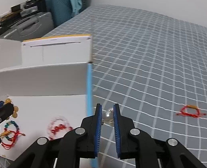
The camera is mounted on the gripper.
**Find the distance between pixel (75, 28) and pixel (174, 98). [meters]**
0.737 meters

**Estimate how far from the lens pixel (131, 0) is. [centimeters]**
90.3 centimeters

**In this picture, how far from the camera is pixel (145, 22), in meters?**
0.781 meters

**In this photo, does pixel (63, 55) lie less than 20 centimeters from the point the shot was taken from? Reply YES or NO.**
NO

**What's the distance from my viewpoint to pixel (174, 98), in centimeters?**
34.4 centimeters

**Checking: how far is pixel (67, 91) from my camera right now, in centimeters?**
35.2 centimeters

